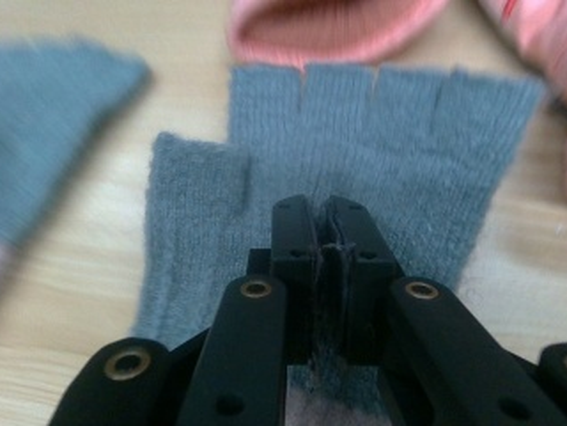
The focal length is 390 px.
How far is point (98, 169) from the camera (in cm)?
16.5
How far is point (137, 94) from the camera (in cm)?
18.3
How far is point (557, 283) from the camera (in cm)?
12.8
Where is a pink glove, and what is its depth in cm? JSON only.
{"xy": [293, 32], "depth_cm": 16.4}
